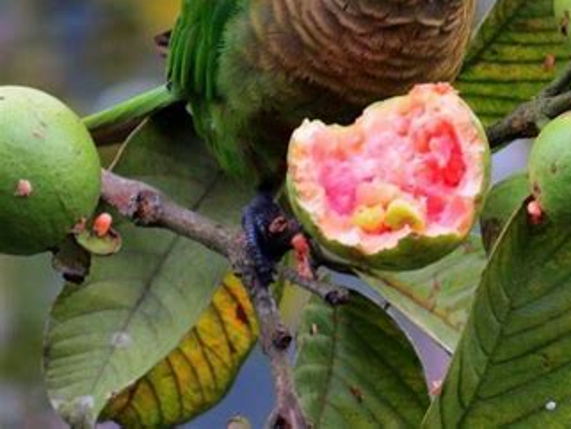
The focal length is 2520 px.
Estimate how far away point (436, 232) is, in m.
0.58
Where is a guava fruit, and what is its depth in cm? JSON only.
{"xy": [392, 178], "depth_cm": 62.5}
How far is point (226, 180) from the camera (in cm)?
73.4
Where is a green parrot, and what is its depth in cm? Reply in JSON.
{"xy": [324, 9], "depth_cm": 77.2}
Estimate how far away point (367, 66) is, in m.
0.77
